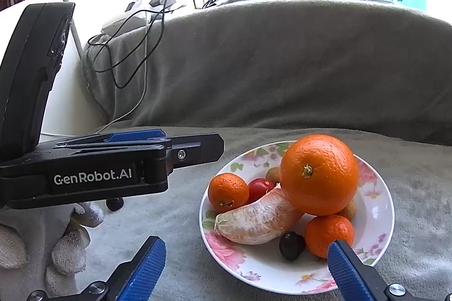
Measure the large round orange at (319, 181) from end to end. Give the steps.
True size ≈ 6.0 cm
Endpoints: (319, 135), (319, 215)
Size in pixels = 215 - 135 = 80 px
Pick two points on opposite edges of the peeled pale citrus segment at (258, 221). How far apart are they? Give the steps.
True size ≈ 3.7 cm
Endpoints: (250, 203), (268, 241)
Size in pixels = √((268 - 250)² + (241 - 203)²) = 42 px
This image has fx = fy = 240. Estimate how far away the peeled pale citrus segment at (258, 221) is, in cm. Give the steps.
Distance = focal length × true size / size in pixels = 240 × 3.7 / 42 = 21.1 cm
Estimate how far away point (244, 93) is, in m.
0.367
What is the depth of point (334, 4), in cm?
23.3
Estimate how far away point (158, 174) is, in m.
0.100
